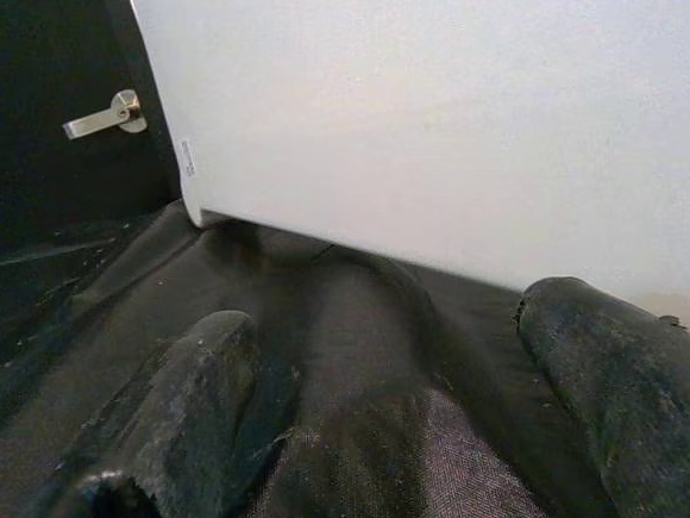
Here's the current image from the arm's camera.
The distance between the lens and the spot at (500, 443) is 11cm.
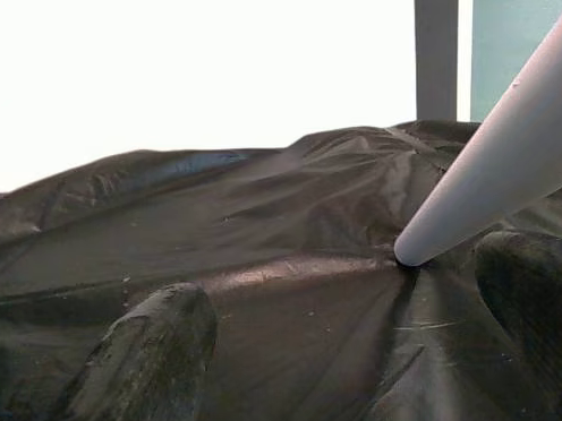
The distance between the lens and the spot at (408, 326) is 12cm.
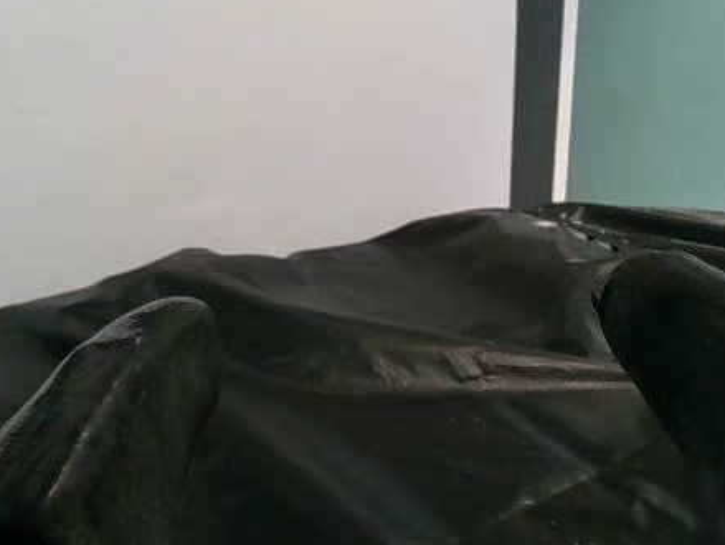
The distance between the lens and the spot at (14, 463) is 6cm.
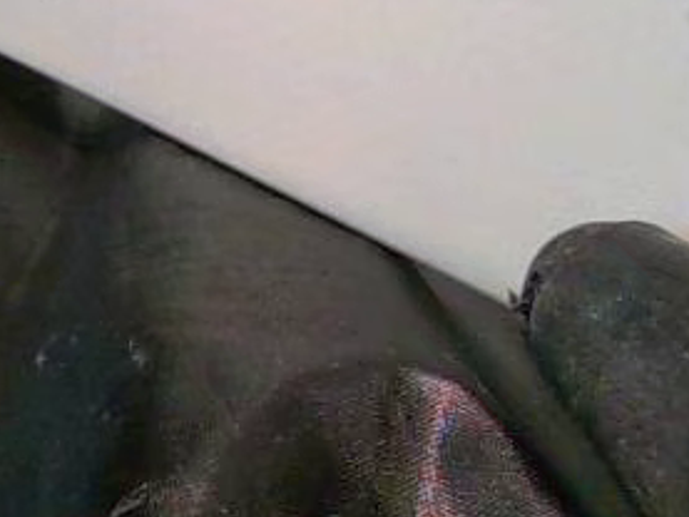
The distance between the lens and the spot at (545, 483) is 11cm.
